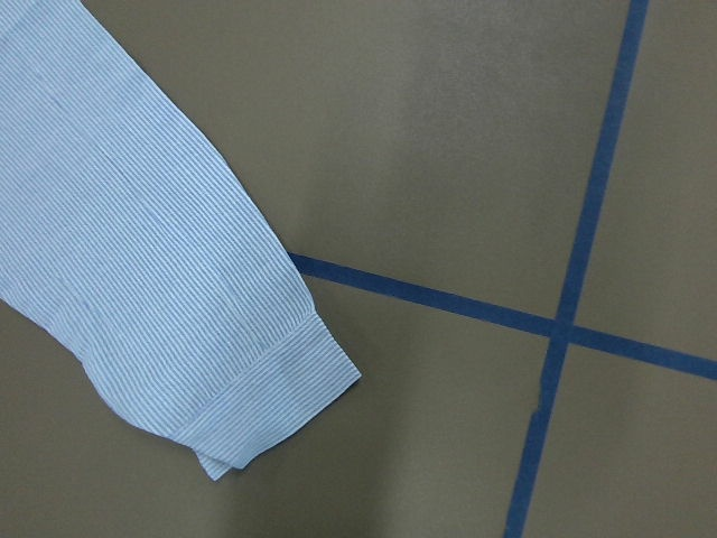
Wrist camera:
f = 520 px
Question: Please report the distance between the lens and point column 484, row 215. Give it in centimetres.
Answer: 28.8 cm

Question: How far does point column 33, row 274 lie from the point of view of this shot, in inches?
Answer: 11.9 in

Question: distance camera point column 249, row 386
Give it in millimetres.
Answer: 287 mm

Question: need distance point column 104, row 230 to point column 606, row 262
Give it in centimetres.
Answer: 28.5 cm

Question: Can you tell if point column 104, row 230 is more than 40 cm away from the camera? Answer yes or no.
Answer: no

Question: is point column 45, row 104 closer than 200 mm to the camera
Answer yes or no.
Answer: no

